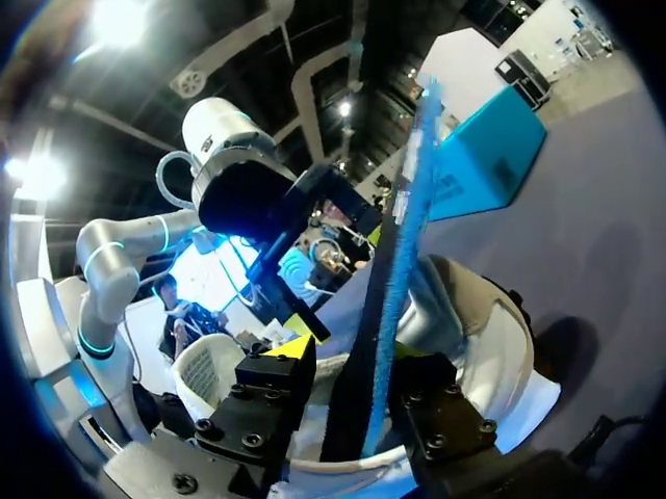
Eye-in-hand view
The surface at <317, 184> vs the surface at <239, 102>, which is nearer the lens? Format: JSON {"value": "surface at <317, 184>"}
The surface at <361, 372> — depth, in millimetres? Format: JSON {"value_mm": 81}
What depth would a depth sensor at the camera report for the surface at <223, 102>, in millimetres? Format: JSON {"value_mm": 229}
Depth-wise, which is further back, the surface at <270, 77> or the surface at <329, 168>? Format: JSON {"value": "surface at <270, 77>"}
What distance is the surface at <500, 208> from the camera at, in millimetres? Format: JSON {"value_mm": 299}
